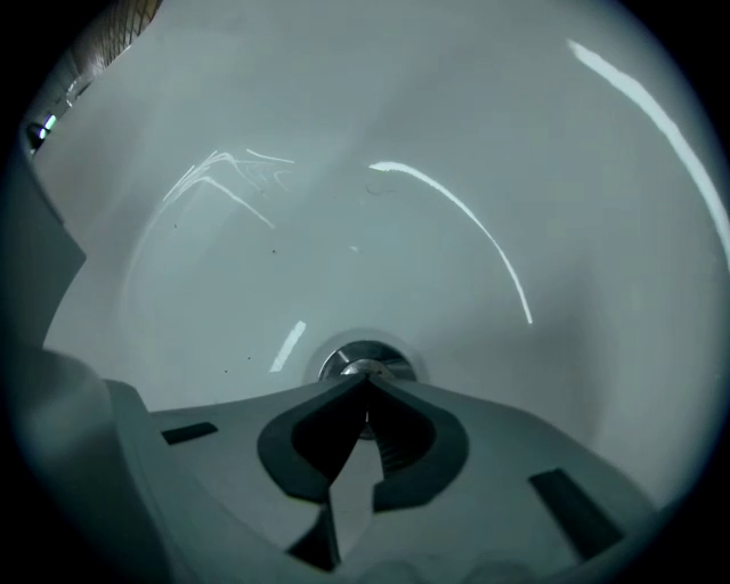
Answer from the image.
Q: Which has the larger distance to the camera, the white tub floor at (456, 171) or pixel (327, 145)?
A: Pixel (327, 145)
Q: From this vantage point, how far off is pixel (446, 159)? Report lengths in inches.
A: About 5 inches
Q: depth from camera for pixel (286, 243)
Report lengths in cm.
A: About 13 centimetres
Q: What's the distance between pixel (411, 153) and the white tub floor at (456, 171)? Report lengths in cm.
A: About 4 centimetres
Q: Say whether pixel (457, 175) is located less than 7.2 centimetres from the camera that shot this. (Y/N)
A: N
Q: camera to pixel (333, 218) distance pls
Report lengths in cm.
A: About 13 centimetres
